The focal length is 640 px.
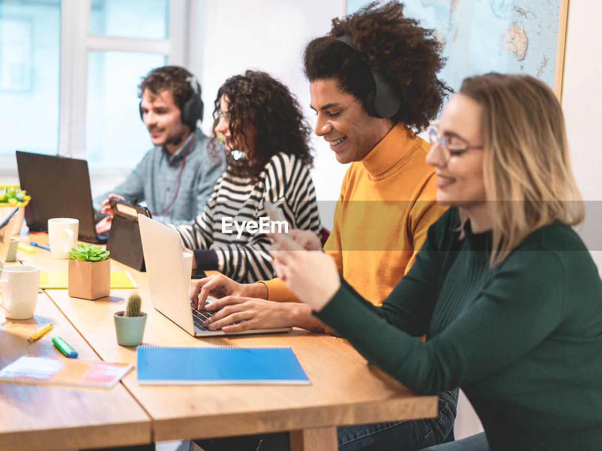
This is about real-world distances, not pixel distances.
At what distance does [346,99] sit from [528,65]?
59 cm

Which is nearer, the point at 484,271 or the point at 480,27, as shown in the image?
the point at 484,271

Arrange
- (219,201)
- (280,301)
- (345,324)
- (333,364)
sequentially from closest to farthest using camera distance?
1. (345,324)
2. (333,364)
3. (280,301)
4. (219,201)

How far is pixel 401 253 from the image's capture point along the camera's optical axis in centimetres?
140

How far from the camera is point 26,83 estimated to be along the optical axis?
3434 millimetres

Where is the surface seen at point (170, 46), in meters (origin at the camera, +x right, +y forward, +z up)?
(-0.77, 3.77, 1.06)

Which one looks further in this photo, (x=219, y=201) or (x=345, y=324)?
(x=219, y=201)

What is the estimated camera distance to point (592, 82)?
154cm

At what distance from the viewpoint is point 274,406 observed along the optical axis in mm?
915

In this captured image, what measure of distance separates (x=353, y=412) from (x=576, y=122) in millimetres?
1043

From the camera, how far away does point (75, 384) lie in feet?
3.14

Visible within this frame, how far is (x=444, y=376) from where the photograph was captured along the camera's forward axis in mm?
903

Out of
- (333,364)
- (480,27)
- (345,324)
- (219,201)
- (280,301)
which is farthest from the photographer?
(219,201)

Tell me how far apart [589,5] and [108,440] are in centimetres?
144

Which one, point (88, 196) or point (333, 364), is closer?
point (333, 364)

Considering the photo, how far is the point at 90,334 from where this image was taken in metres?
1.22

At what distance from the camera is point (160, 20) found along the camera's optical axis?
12.4 feet

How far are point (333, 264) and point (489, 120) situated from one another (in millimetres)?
323

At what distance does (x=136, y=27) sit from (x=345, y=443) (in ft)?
10.3

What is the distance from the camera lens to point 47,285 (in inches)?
62.0

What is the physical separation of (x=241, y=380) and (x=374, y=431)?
38 cm

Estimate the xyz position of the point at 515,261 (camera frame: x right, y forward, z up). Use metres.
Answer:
(0.31, 0.92, -0.05)

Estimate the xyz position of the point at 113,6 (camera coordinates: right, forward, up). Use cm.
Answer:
(-106, 362, 125)
